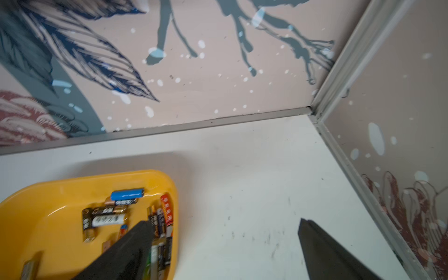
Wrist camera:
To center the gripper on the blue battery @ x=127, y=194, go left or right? left
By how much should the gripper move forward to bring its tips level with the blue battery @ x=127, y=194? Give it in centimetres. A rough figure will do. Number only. 15
